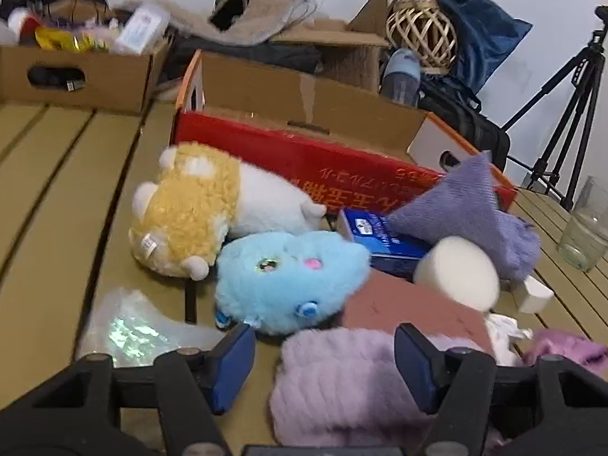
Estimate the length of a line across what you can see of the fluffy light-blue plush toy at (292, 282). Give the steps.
True size ≈ 8.1 cm
Endpoints: (215, 284), (364, 282)
Size in pixels = √((364 − 215)² + (284 − 282)²) = 149 px
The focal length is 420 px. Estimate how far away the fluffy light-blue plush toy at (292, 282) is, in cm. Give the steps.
Depth = focal length × true size / size in pixels = 420 × 8.1 / 149 = 22.8 cm
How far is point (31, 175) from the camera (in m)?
0.269
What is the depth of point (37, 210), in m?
0.250
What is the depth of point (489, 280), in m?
0.283
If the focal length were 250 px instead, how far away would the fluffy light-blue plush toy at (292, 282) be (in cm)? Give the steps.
Depth = focal length × true size / size in pixels = 250 × 8.1 / 149 = 13.6 cm
